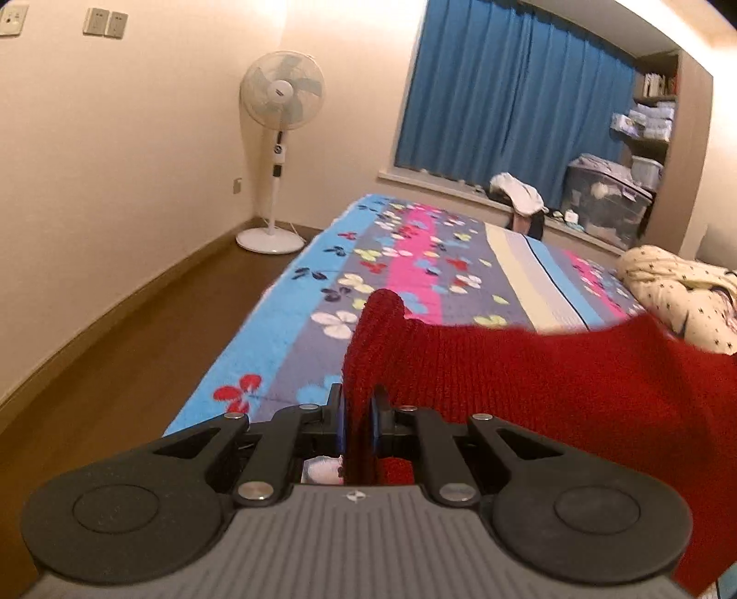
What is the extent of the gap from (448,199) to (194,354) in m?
1.616

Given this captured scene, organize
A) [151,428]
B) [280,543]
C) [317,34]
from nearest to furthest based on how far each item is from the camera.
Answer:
[280,543] < [151,428] < [317,34]

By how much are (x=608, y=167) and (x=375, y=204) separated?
183.8cm

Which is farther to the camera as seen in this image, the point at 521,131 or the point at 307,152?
the point at 521,131

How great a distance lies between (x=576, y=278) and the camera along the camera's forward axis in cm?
108.6

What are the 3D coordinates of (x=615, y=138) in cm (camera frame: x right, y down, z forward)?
(210.5, -140.3, 197.4)

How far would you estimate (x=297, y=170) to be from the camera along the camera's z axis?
6.306 ft

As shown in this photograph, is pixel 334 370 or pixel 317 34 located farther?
pixel 317 34

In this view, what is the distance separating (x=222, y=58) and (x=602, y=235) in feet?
8.099

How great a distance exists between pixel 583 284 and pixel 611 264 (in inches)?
47.27

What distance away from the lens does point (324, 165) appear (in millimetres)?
1905

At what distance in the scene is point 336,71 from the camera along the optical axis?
1.656 metres

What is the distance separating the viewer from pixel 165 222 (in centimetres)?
124.2

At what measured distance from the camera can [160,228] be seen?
1223mm

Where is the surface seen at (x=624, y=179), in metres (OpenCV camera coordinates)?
(1.816, -0.888, 1.706)

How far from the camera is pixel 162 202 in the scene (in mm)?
1178

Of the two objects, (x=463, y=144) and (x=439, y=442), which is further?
(x=463, y=144)

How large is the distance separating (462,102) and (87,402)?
2.769 metres

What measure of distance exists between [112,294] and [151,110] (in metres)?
0.685

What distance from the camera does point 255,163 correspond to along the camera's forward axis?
1.826 meters

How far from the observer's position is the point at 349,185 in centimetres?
196.6

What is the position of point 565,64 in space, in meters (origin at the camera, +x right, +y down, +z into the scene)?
(1.611, -1.904, 1.797)

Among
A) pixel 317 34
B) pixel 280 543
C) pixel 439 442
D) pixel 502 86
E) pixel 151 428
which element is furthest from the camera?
pixel 502 86
